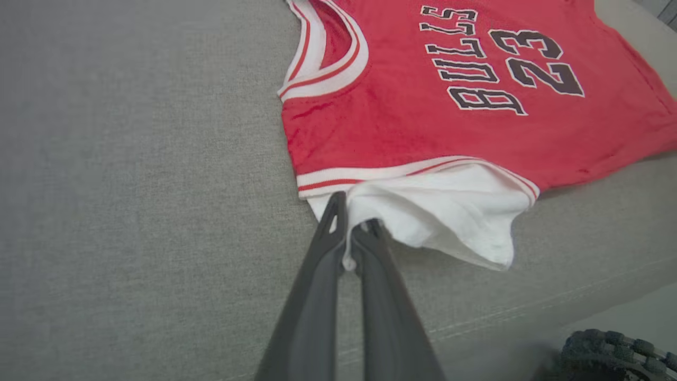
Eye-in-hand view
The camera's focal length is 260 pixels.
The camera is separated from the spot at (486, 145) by 207 mm.
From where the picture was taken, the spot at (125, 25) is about 229 mm away.
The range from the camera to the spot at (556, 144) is 219 mm.
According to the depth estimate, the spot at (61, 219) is 153 mm from the camera.
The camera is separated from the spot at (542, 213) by 197 mm.
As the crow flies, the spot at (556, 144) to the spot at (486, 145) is 71 mm.
